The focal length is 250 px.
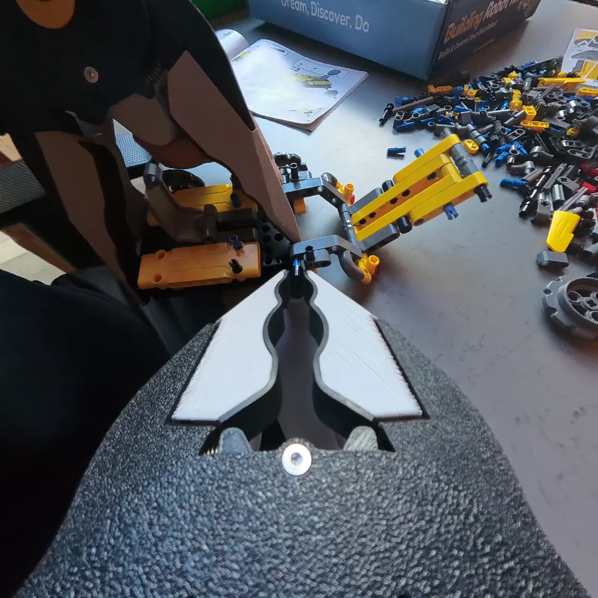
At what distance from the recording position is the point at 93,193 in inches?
5.30

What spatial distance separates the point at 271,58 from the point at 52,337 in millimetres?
387

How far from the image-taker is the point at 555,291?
0.146 m

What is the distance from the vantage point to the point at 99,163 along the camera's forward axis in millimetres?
131

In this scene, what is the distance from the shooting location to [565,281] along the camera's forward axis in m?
0.148

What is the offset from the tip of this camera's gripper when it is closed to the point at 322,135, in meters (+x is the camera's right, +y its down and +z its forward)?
(0.024, -0.149, 0.098)

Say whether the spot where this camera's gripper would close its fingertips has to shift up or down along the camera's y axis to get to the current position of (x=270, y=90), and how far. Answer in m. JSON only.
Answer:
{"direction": "up", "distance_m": 0.229}

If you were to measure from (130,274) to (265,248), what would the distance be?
0.085m

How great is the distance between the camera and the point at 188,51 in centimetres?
11.0

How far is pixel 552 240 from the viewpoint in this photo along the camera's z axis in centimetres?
16.4

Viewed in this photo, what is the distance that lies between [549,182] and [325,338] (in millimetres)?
227

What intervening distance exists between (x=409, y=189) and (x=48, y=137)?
0.194 m

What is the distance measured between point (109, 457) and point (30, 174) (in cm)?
40.0

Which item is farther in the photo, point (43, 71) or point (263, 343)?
point (43, 71)

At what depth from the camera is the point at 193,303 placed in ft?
0.857

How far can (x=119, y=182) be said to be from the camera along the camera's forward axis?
147 millimetres

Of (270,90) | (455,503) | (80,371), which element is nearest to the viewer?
(455,503)

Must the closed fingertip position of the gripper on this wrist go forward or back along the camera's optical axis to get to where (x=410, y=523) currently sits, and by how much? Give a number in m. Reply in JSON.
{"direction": "back", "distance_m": 0.110}

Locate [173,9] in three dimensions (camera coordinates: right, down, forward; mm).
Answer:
(-53, -121, 105)

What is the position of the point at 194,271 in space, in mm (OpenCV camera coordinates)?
(-62, -16, 148)

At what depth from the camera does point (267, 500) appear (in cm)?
4.6

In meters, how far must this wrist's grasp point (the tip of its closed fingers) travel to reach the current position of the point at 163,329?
0.173

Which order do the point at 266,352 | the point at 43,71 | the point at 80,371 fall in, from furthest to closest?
1. the point at 80,371
2. the point at 43,71
3. the point at 266,352

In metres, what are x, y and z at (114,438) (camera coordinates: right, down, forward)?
(-0.043, 0.033, 0.059)

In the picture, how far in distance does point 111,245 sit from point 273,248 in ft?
0.308

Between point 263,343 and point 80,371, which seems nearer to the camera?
point 263,343
